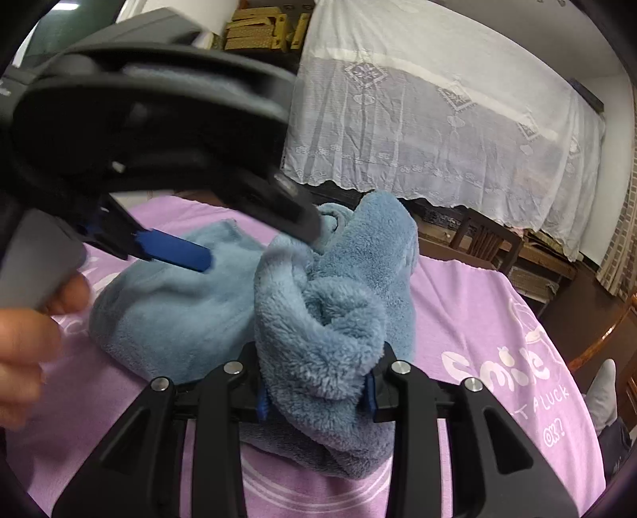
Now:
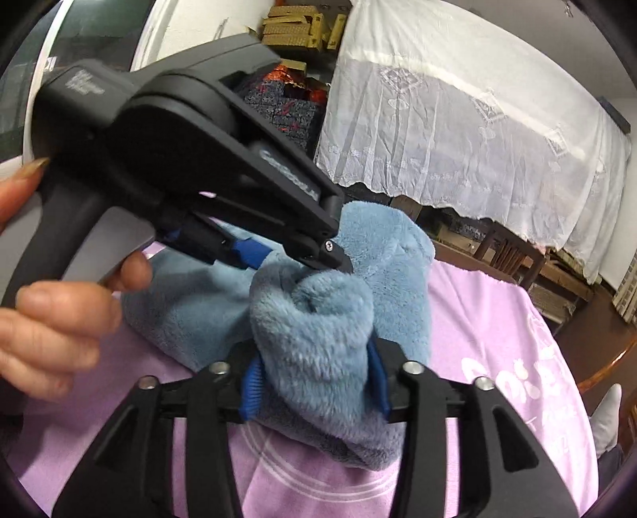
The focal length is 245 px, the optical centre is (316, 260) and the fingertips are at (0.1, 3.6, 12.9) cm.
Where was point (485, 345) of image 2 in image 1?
[466, 336]
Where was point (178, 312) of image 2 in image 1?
[140, 331]
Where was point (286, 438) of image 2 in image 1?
[259, 451]
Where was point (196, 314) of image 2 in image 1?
[158, 332]
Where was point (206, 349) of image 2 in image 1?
[171, 369]
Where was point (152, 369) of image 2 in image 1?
[123, 389]
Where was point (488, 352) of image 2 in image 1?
[469, 342]
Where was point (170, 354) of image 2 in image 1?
[140, 375]
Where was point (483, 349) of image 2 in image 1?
[463, 340]
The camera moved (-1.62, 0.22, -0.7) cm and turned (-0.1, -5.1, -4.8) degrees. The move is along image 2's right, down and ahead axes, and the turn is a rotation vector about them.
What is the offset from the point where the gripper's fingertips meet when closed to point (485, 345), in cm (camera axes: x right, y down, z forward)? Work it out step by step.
Match in image 1: (466, 336)
Lens distortion: too large to triangulate
Depth by eye ~ 25.3 cm
Right of the camera ~ 22.7 cm
Down from the camera ~ 11.4 cm
From the fingertips = (right, down, depth) - fingertips = (22.7, 11.4, 25.3) - (0.1, 3.6, 12.9) = (22.6, 7.8, 12.4) cm
Between the fingers? no
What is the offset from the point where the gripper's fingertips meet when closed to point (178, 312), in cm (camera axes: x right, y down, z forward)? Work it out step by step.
Match in image 1: (140, 331)
Lens distortion: too large to triangulate
Depth by eye ~ 13.6 cm
Right of the camera ~ -8.8 cm
Down from the camera ~ 3.4 cm
From the fingertips = (right, down, depth) - fingertips = (-8.8, 3.4, 13.6) - (0.1, 3.6, 12.9) = (-8.9, -0.2, 0.7) cm
Between the fingers? no
